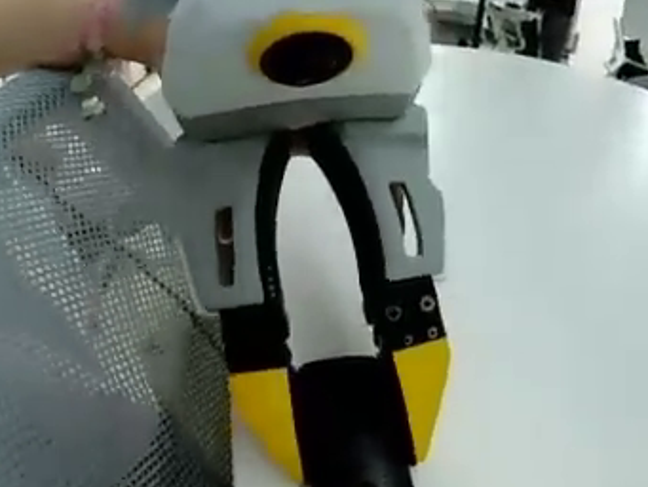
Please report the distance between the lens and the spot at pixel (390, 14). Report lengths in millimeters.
83
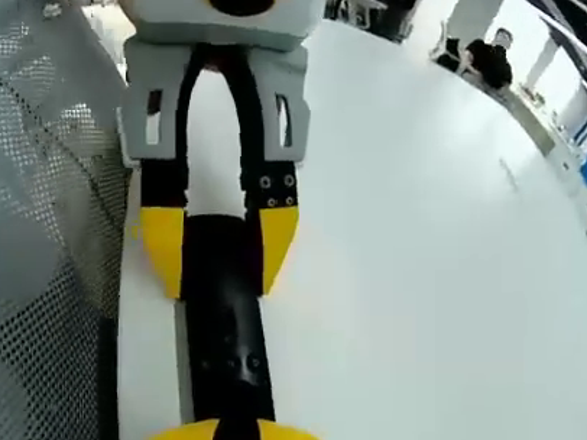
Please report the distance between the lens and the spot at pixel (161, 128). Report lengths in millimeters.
126
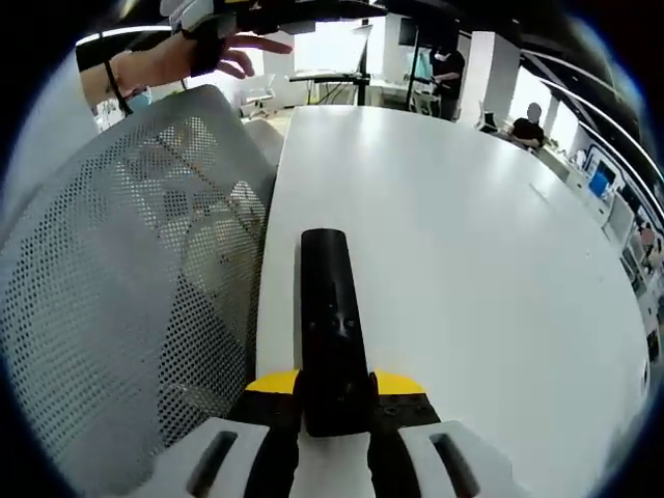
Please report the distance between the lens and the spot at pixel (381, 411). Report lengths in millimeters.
69
